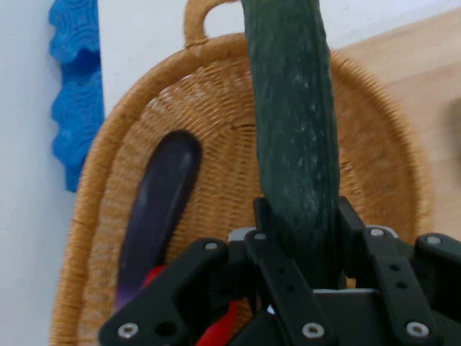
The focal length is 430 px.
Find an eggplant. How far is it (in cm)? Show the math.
Position in the image: (155, 210)
Opposite edges: (131, 211), (175, 228)
Size in the image = sqrt((175 - 131)**2 + (228 - 211)**2) = 47 px
True size ~ 3.8 cm
Depth = focal length * true size / size in the image = 430 * 3.8 / 47 = 34.8 cm
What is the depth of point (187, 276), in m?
0.13
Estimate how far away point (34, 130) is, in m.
0.68
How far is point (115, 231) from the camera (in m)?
0.36
